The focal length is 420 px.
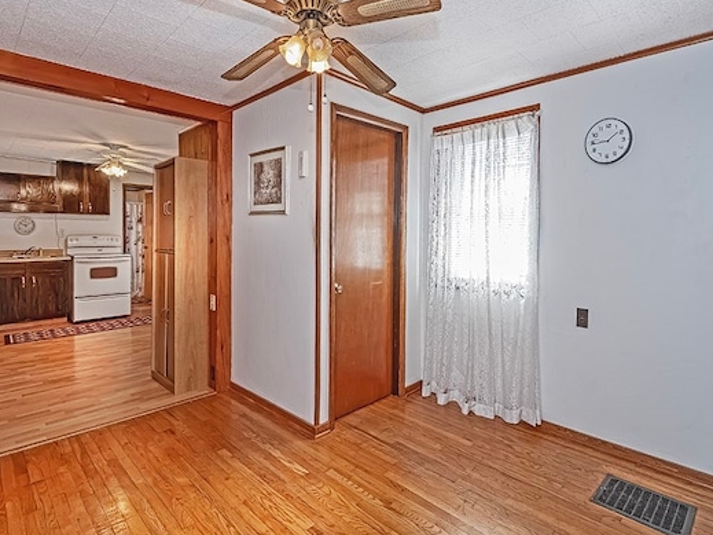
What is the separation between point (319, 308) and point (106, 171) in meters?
4.29

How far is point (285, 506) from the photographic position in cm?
207

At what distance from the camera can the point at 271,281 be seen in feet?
10.1

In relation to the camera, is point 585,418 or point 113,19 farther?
point 585,418

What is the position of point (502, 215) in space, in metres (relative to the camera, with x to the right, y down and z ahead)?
(1.02, -0.37, 2.94)

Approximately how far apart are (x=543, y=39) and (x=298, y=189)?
65.5 inches

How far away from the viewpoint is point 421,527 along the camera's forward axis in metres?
1.93

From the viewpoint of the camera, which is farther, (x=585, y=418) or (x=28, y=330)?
(x=28, y=330)

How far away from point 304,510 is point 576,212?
2.33 metres

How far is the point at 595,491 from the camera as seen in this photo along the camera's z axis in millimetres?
2205

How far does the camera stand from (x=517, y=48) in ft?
7.68

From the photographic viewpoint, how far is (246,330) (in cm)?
335

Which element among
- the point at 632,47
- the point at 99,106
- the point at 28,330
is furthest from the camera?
the point at 28,330

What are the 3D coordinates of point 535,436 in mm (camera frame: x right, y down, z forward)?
(1175, 1107, 2798)

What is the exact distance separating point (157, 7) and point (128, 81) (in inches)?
44.1

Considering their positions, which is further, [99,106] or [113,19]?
[99,106]

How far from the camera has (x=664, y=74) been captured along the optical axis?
232 cm

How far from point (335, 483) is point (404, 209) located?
2.03 meters

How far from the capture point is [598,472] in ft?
7.82

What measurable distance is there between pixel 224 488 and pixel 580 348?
2.26 meters

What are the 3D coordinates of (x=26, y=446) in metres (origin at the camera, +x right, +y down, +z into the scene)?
(-2.00, 1.08, 2.56)

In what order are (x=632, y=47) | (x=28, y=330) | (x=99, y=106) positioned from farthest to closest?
(x=28, y=330) > (x=99, y=106) > (x=632, y=47)

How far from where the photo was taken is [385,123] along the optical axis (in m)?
3.14
